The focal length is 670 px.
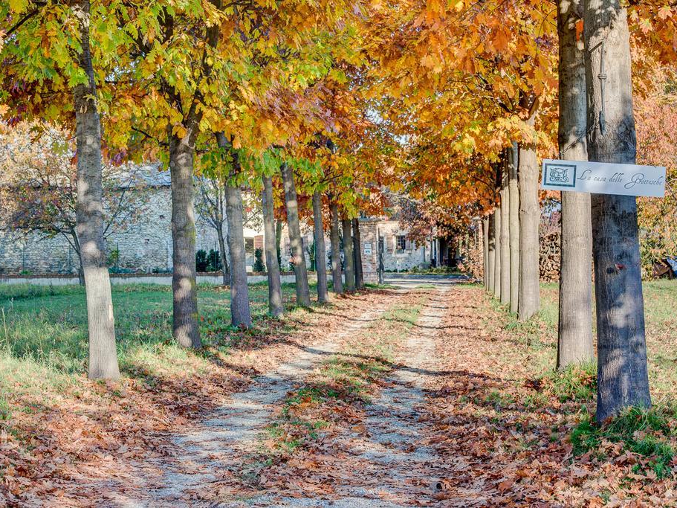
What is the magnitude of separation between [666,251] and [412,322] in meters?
17.7

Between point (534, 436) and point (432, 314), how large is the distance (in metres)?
14.2

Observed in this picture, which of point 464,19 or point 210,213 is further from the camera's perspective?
point 210,213

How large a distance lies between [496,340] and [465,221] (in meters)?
27.6

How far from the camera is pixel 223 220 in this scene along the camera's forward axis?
132 ft

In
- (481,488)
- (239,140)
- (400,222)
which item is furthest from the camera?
(400,222)

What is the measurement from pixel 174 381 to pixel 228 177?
5300mm

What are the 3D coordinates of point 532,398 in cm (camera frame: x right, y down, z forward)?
(224, 166, 775)

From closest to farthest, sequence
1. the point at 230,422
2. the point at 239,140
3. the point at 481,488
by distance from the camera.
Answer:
the point at 481,488, the point at 230,422, the point at 239,140

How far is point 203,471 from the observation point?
6.08m

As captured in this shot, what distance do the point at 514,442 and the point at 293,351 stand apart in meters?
7.21

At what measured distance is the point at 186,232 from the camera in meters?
11.9

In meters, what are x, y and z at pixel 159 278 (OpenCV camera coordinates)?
(-10.55, 1.44, 39.54)

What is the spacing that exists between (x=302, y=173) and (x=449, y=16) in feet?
43.4

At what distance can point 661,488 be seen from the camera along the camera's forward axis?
14.6 feet

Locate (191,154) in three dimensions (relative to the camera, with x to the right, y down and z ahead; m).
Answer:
(-2.64, -1.78, 12.03)

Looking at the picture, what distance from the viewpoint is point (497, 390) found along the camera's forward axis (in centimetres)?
841

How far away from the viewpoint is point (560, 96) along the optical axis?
8333 mm

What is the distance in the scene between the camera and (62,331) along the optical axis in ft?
43.1

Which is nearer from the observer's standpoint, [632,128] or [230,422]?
[632,128]

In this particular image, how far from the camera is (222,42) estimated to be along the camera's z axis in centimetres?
1071

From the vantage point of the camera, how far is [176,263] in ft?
39.0

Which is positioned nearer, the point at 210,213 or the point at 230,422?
the point at 230,422
